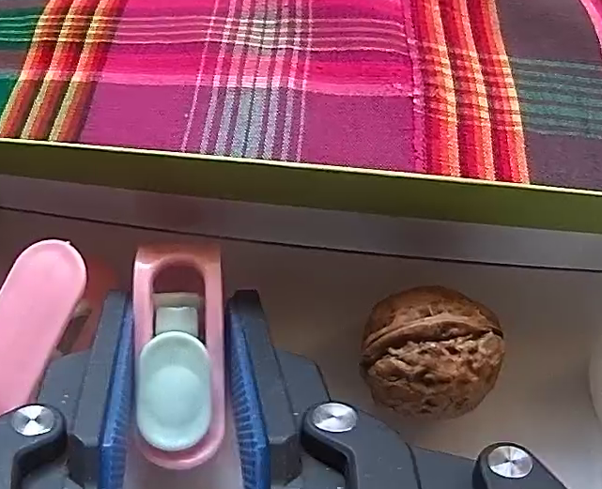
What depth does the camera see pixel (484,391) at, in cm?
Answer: 11.0 cm.
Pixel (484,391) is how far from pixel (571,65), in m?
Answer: 0.114 m.
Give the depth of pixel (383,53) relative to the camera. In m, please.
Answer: 0.168 m.
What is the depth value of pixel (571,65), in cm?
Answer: 16.7 cm.
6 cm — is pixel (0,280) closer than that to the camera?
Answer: No.
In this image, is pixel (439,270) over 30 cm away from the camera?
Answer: No.
